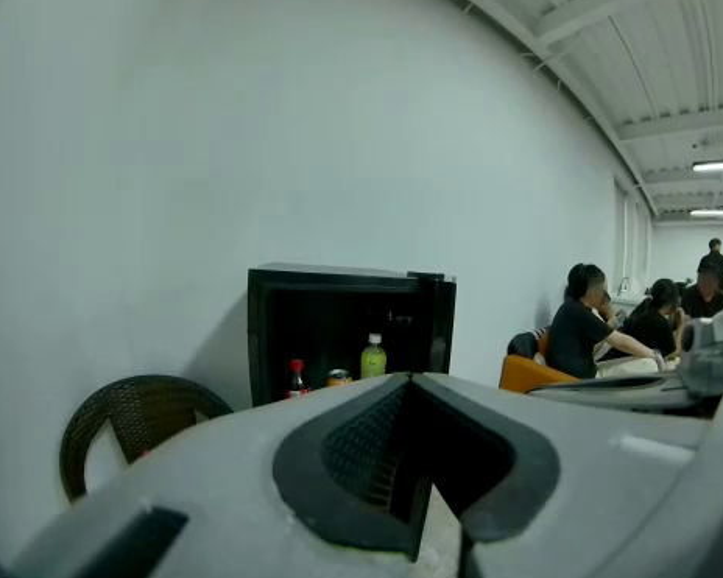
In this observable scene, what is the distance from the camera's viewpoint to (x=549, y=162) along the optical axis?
4.000 ft

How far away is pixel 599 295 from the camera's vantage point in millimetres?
988

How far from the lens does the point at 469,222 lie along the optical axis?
1.043 meters

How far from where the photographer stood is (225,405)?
703mm

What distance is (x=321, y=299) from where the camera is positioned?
0.767 m

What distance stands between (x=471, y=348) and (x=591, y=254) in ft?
6.028

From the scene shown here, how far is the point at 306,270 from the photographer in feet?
1.550

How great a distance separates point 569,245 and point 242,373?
7.531 ft

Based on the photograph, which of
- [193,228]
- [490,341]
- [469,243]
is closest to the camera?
[193,228]

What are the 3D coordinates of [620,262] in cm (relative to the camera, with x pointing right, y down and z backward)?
(398.3, -29.3, -230.5)

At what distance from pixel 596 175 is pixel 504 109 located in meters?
1.691

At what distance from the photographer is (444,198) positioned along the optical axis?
97.2cm

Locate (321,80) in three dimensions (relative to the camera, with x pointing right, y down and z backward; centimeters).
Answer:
(-19.1, -78.8, -71.4)

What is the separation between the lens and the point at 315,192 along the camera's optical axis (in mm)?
799

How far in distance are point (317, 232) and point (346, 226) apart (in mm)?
111

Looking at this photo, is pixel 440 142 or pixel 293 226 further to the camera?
pixel 440 142

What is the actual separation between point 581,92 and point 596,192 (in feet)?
3.456

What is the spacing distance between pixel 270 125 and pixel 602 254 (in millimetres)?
3163

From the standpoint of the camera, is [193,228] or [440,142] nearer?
[193,228]

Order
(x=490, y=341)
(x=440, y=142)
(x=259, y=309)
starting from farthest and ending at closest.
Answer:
(x=490, y=341)
(x=440, y=142)
(x=259, y=309)

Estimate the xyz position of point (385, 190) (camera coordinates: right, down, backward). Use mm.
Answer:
(87, -389, -879)

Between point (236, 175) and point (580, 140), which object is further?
point (580, 140)

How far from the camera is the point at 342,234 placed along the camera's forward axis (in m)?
0.854
